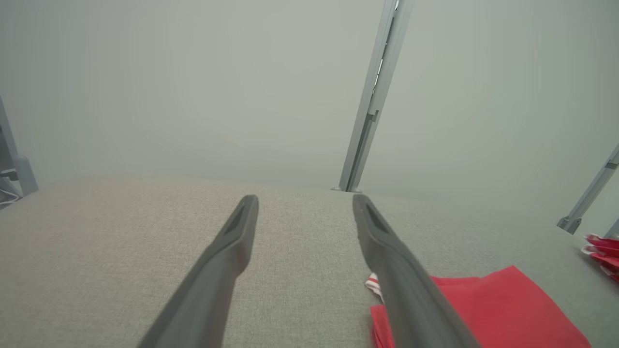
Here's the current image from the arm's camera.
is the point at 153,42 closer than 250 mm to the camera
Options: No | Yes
No
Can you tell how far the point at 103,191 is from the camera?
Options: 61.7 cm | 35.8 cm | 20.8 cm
35.8 cm
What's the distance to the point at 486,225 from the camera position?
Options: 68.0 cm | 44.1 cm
44.1 cm
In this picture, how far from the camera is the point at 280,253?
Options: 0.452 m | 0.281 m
0.281 m
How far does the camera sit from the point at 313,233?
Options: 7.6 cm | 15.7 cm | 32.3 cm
32.3 cm
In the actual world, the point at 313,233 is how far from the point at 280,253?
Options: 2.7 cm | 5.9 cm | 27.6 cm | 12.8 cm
5.9 cm
